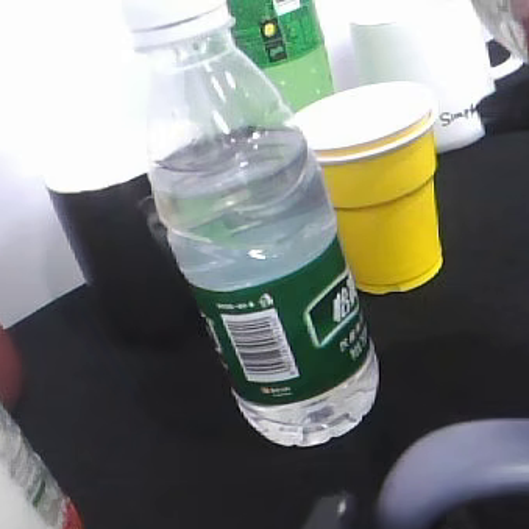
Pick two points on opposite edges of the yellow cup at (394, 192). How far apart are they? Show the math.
Physical size ≈ 10.5 cm
Edges: (357, 87), (426, 283)
Size in the image = √((426 - 357)² + (283 - 87)²) = 208 px
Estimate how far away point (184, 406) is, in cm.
34.1
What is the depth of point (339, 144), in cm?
33.8
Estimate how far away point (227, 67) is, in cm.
24.4
